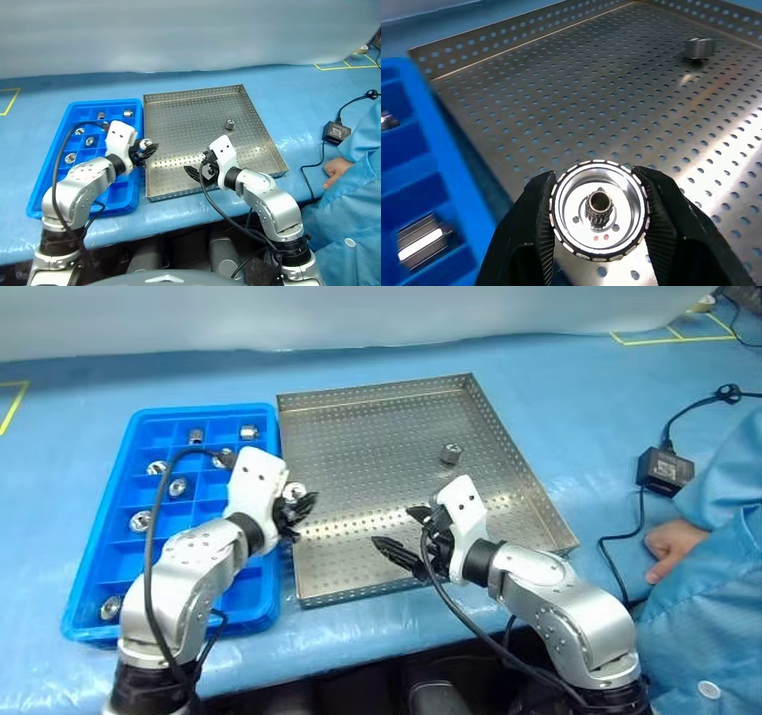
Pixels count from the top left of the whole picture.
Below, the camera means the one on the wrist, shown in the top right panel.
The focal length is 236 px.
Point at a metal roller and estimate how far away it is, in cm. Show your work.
Location: (597, 217)
Edges: (599, 160), (599, 261)
Apparent size = 261 - 160 = 101 px
Actual size ≈ 3.8 cm
Depth = focal length · actual size / apparent size = 236 · 3.8 / 101 = 8.9 cm
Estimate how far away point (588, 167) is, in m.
0.095
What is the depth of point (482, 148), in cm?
22.1
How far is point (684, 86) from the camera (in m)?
0.290
